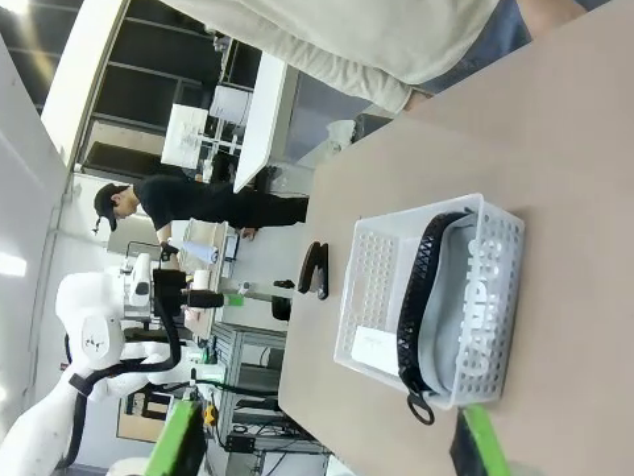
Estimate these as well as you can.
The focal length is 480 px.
the spot at pixel (x=592, y=433) depth estimate = 374 millimetres
the basket at (x=432, y=305) depth estimate = 515 millimetres
the spot at pixel (x=33, y=41) depth estimate = 4652 millimetres
the spot at pixel (x=392, y=162) depth estimate = 918 millimetres
the spot at pixel (x=96, y=147) depth estimate = 5347 millimetres
